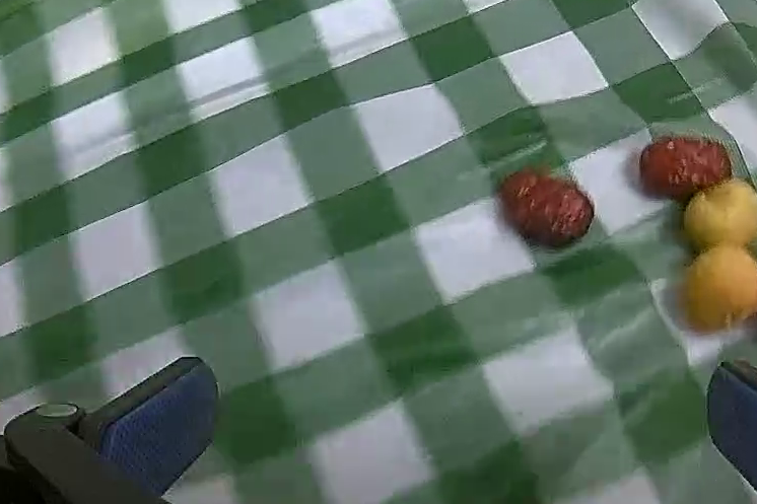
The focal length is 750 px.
From the image, the width of the wrinkled brown date at (543, 208) is estimated at 0.9 inches.
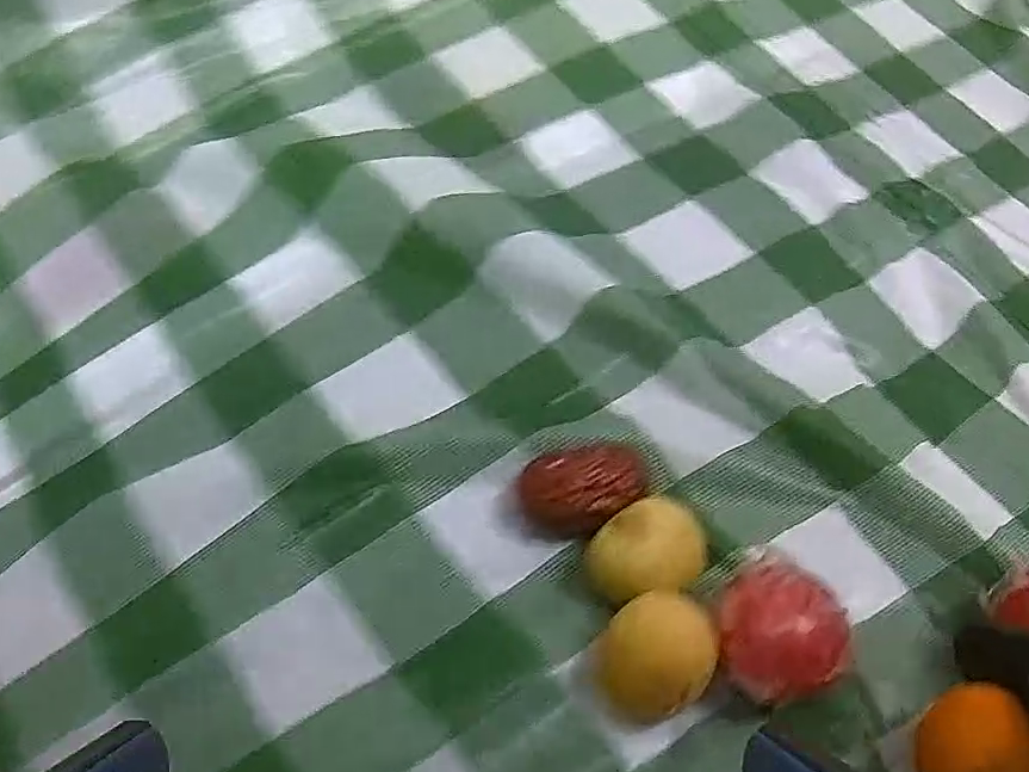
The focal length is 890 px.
From the image, the width of the yellow-brown round fruit at (656, 659) is estimated at 1.1 inches.
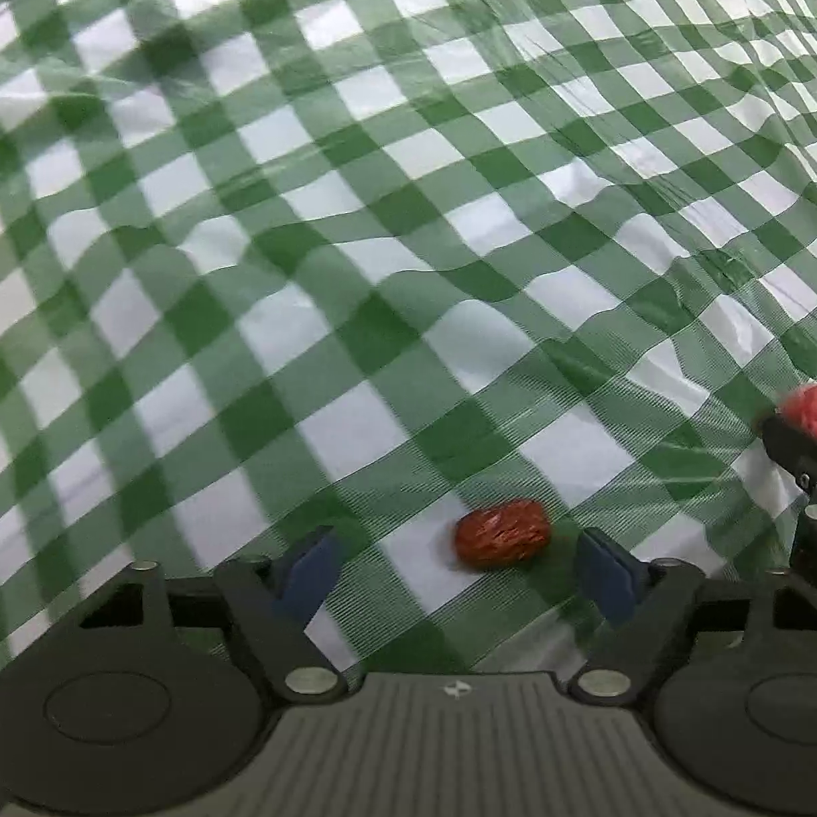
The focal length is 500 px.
From the image, the width of the brown date is estimated at 0.8 inches.
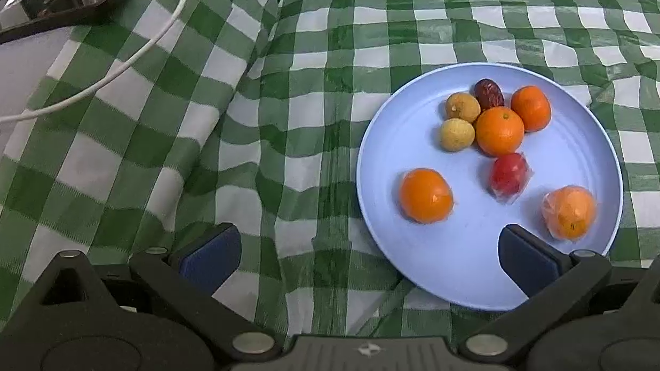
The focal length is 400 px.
From the image, the width of the red fruit at (510, 171) is estimated at 1.2 inches.
